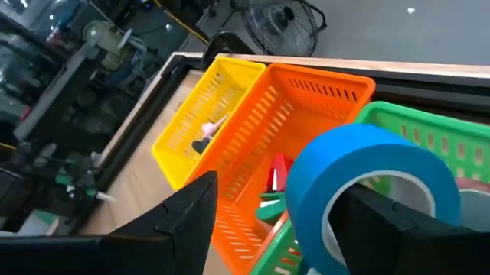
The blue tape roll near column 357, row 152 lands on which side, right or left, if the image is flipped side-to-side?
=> left
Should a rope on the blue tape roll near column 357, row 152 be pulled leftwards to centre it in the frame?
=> yes
